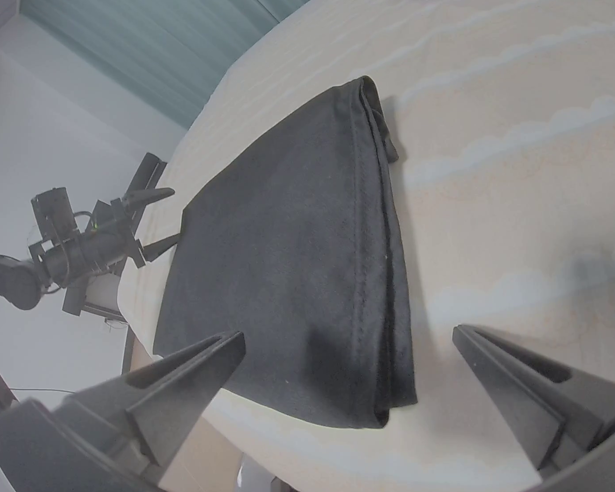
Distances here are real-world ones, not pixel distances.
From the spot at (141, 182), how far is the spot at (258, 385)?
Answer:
253cm
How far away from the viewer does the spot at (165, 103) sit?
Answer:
188cm
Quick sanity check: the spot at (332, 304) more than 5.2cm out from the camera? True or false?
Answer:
true
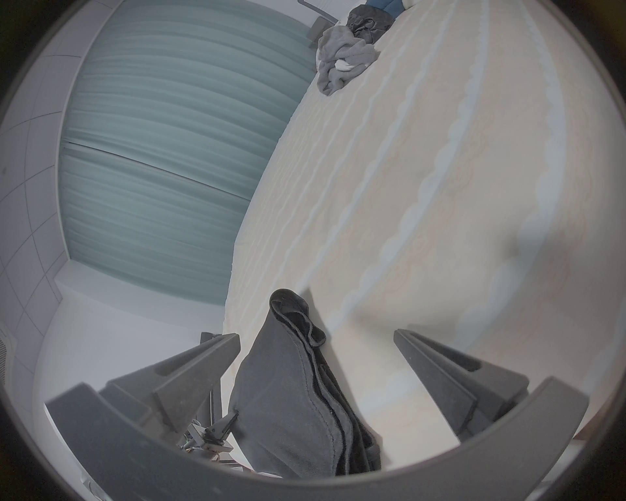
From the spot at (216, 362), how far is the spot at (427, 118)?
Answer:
24cm
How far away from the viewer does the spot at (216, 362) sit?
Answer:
6cm
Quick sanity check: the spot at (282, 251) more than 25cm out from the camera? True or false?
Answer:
true
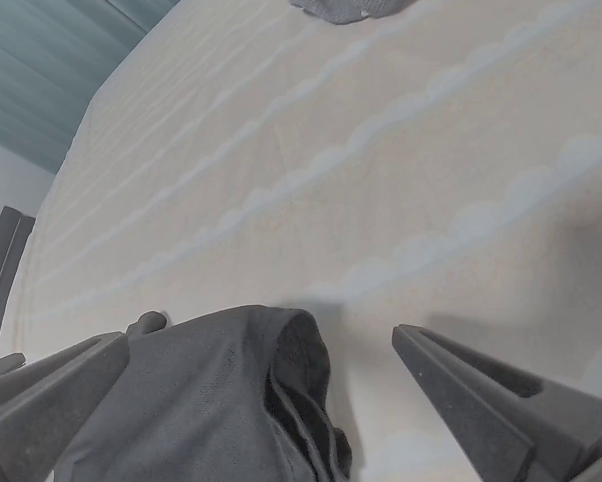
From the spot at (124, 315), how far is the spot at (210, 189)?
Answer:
14cm
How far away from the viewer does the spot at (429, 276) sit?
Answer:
12cm
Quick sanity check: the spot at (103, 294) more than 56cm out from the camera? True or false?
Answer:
false
